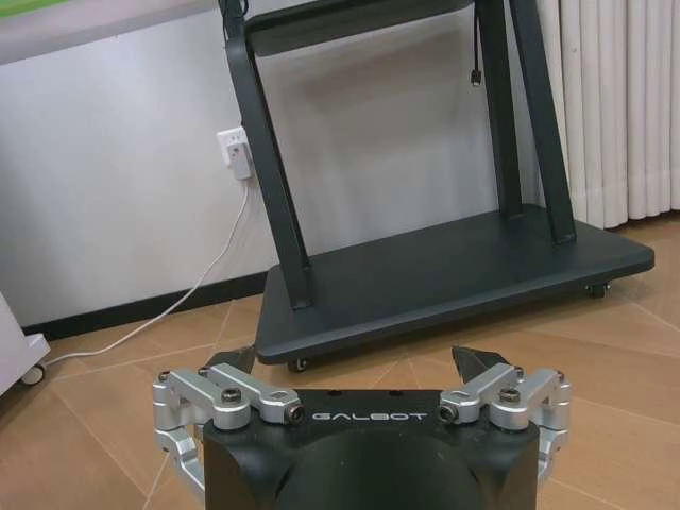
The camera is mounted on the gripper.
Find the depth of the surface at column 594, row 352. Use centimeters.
62.3 cm
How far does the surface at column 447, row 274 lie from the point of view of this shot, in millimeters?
788 mm
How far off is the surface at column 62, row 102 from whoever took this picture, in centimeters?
97.4 cm
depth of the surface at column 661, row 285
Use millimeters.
746 mm
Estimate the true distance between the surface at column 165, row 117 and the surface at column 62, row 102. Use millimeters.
239 mm
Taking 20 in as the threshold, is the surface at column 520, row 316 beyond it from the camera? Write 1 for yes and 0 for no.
1
